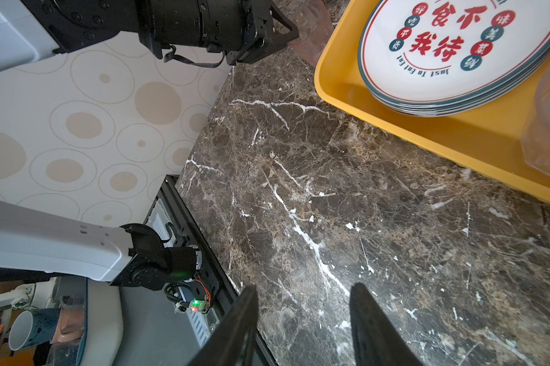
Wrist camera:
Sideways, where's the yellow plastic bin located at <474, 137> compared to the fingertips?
19.0 centimeters right
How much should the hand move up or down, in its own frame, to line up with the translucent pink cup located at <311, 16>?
14.5 centimeters up
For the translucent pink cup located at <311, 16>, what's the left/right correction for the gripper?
1.6 centimeters right
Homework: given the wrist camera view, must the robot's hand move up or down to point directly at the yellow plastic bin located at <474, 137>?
up
